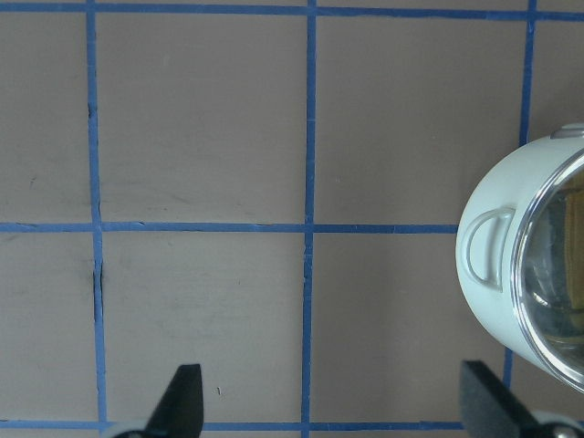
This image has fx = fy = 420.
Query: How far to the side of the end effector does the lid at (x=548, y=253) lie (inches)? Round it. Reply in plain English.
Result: Just about 10 inches to the right.
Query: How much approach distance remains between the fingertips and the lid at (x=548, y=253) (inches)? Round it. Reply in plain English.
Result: About 12 inches, forward only.
